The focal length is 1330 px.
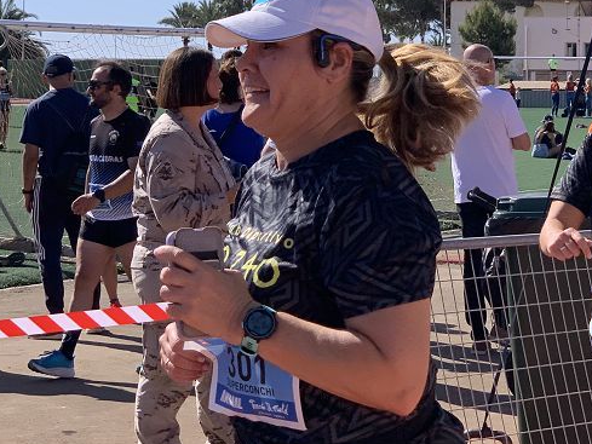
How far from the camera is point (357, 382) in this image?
7.28 ft

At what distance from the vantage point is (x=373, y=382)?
7.30 feet

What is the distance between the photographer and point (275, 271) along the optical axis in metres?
2.38

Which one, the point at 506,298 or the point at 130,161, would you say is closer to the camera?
the point at 506,298

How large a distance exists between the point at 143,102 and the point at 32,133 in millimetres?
5655

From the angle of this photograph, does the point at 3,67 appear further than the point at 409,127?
Yes

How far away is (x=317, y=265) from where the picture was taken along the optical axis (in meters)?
2.34

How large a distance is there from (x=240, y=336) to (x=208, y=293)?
91mm

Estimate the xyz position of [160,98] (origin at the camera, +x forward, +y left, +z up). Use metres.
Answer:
(6.04, 0.61, 0.56)

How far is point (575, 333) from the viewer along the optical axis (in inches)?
231

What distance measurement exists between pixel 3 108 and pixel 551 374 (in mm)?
24375

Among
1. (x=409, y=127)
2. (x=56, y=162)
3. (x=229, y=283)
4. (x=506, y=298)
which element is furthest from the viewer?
(x=56, y=162)

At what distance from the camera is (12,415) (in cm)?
748

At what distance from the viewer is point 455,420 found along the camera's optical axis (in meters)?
2.54

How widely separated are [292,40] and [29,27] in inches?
462

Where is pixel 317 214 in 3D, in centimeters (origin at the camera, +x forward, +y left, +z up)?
(235, -4, 1)

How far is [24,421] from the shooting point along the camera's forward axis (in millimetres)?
7365

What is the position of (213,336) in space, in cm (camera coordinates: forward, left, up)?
(242, 15, -21)

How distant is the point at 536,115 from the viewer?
55.9 m

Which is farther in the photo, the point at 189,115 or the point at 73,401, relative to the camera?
the point at 73,401

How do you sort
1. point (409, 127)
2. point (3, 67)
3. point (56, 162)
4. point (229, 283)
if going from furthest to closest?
point (3, 67) > point (56, 162) > point (409, 127) > point (229, 283)

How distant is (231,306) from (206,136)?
3915mm

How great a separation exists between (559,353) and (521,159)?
25.0m
